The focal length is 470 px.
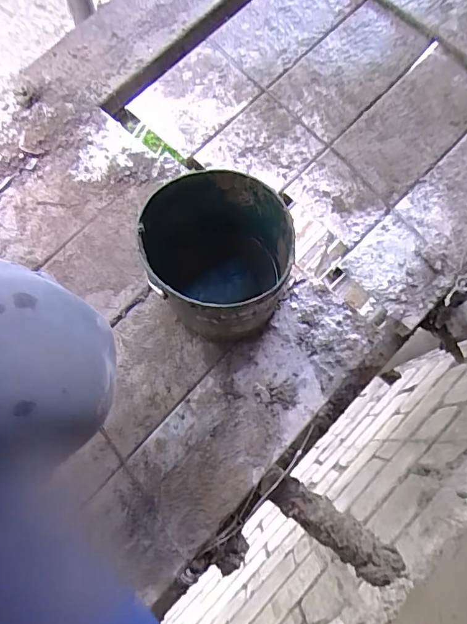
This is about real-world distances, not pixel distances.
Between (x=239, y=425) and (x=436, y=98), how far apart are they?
0.650 metres

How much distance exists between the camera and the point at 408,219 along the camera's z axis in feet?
2.483

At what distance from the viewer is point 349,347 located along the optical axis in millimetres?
689

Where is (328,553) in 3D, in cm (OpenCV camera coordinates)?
(24.4, 61.9, 122.2)

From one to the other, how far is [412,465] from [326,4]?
104.0 cm

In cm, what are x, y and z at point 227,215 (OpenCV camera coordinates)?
(-0.8, -12.5, 61.6)

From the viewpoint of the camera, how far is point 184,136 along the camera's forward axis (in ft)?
2.685

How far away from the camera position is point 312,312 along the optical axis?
2.325 feet

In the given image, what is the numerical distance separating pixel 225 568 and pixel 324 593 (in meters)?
0.482

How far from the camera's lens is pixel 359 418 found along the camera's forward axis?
2.280m

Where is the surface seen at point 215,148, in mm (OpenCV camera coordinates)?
(-30, -280, 812)

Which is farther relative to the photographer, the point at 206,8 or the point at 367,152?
the point at 206,8

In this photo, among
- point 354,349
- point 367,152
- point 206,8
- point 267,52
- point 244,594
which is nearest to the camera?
point 354,349

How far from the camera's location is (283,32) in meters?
0.881

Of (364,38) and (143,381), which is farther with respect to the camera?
(364,38)

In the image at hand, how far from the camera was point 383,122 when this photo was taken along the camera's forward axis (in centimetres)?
80.6

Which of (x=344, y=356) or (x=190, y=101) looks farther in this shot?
(x=190, y=101)

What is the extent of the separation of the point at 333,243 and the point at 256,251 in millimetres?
162

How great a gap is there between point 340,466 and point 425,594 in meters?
1.370

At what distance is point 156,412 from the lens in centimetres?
68.3

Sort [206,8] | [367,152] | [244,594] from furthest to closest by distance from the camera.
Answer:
[244,594], [206,8], [367,152]

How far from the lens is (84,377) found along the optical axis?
338 mm

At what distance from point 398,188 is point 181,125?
1.262 ft
